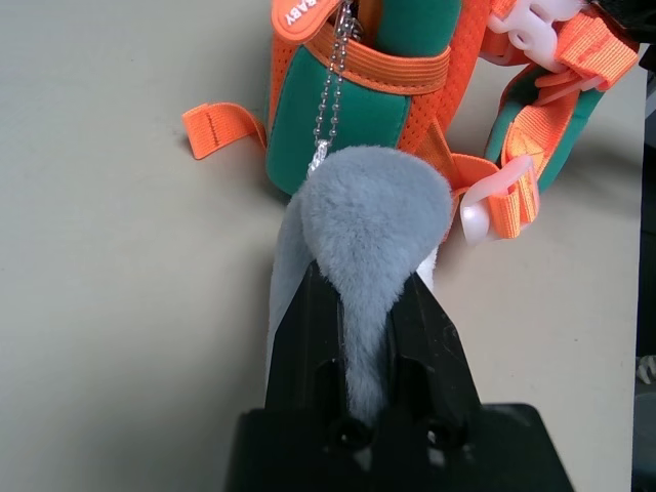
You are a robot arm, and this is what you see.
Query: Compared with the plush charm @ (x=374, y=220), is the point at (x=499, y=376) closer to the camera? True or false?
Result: false
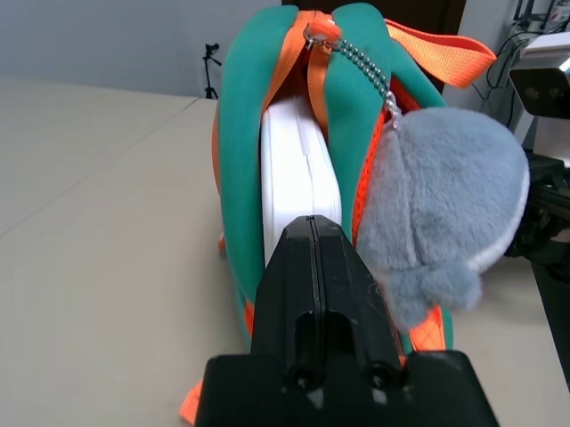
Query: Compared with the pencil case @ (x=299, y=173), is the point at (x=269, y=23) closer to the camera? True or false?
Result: false
